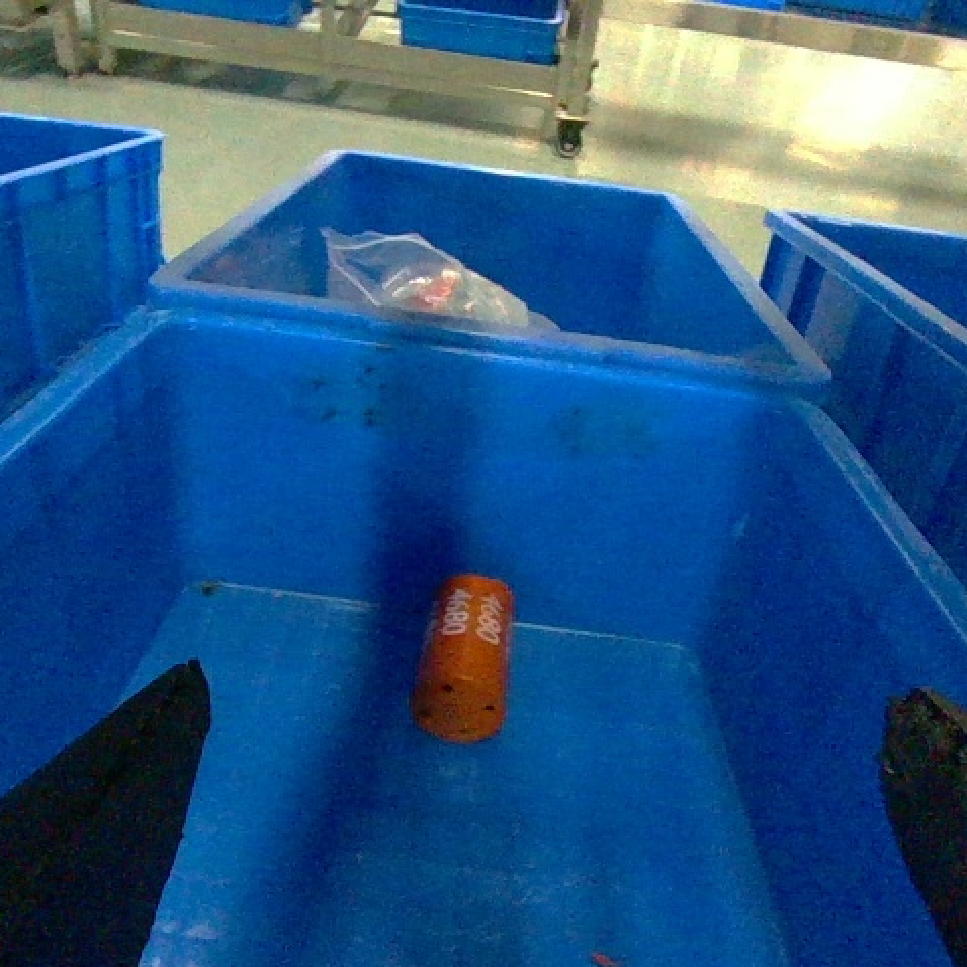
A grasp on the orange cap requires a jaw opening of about 4.2cm.
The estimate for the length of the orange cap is 8.9cm.
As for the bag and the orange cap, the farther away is the bag.
